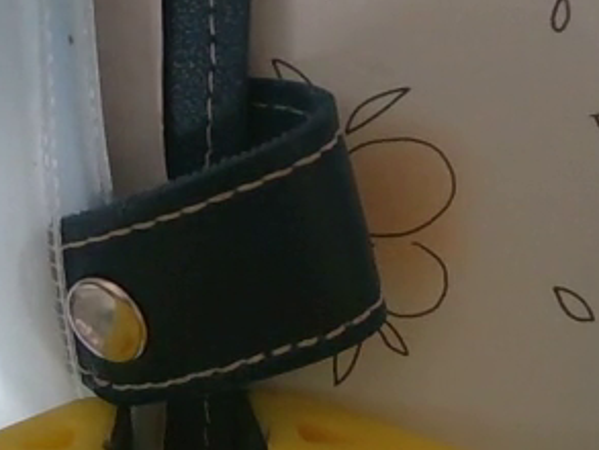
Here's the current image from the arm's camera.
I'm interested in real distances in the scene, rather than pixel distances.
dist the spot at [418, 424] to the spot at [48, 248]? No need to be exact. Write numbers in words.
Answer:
forty-five millimetres
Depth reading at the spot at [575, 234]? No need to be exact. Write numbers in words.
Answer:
eighty-six millimetres
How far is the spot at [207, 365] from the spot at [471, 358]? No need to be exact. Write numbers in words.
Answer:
thirty millimetres
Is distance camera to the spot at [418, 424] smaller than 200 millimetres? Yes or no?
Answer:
yes
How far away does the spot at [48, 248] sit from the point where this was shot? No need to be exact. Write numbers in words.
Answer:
eighty-four millimetres
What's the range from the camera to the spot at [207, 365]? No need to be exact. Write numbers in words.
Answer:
seventy-nine millimetres
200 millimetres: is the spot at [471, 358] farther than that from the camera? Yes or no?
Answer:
no
